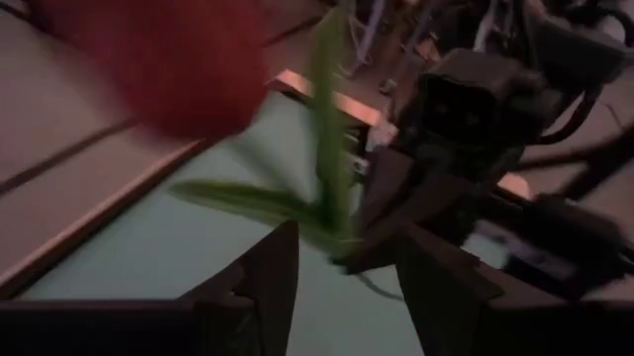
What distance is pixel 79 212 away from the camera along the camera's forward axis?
1.461 m

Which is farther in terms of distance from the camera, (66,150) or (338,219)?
(66,150)

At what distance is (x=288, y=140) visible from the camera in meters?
0.746

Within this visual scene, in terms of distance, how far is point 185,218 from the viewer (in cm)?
54.4

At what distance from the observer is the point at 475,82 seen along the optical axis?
17.5 centimetres

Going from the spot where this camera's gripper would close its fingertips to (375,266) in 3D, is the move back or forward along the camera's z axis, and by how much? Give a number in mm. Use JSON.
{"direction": "forward", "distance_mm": 61}

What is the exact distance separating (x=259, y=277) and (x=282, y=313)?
2.2cm

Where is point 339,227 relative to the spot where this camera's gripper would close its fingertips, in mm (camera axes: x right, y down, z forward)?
(-1, 3, 39)

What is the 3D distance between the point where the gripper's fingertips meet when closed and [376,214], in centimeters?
7.2

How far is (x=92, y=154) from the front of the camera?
1703mm

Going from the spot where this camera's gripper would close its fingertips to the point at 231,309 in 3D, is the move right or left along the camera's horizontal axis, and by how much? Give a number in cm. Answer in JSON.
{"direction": "left", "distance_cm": 2.3}

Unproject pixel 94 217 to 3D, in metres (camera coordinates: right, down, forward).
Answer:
(-0.354, 0.057, 0.501)

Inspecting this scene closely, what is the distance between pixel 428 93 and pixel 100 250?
0.503 m

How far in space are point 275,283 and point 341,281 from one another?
0.487 meters

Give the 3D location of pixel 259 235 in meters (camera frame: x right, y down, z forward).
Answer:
(-0.104, 0.095, 0.556)

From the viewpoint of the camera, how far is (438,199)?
0.179 meters

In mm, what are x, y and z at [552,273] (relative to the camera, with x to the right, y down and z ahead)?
(127, 50, 172)

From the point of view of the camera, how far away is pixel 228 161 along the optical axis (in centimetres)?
65.9

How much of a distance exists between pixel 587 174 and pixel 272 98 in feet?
2.371

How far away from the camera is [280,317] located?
8.0 centimetres

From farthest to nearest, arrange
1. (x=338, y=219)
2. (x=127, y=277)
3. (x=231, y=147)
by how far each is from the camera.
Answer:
1. (x=231, y=147)
2. (x=127, y=277)
3. (x=338, y=219)

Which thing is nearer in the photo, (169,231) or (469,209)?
(469,209)

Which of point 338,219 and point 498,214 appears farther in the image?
point 498,214

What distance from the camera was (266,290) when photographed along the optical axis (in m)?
0.064

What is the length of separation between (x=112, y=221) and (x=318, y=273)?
1.119 ft

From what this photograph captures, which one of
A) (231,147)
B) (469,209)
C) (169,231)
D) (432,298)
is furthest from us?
(231,147)
